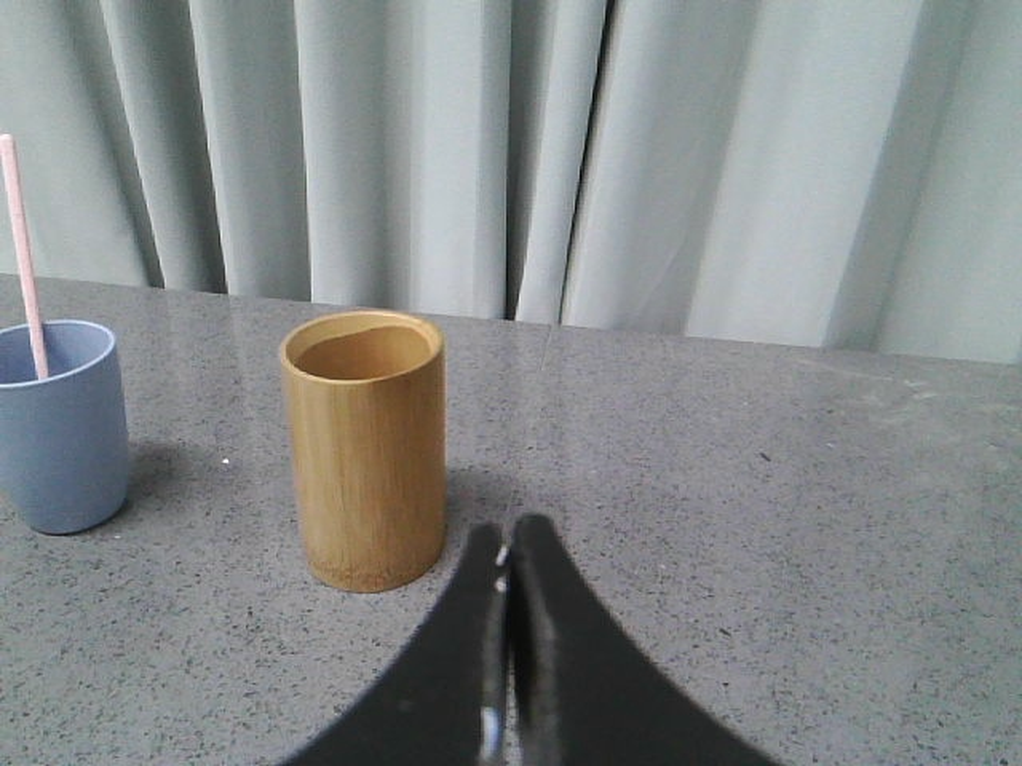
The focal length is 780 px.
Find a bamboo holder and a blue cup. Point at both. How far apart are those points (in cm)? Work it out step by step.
Bamboo holder: at (364, 452), depth ≈ 37.0 cm
Blue cup: at (63, 425), depth ≈ 40.8 cm
Gap in the image plane ≈ 16.2 cm
Depth gap = 40.8 - 37.0 = 3.8 cm
Distance = √(gap in the image plane² + depth gap²) = √(16.2² + 3.8²) = 16.6 cm
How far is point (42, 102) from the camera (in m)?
0.692
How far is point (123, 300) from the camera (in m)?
0.737
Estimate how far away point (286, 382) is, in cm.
36.9
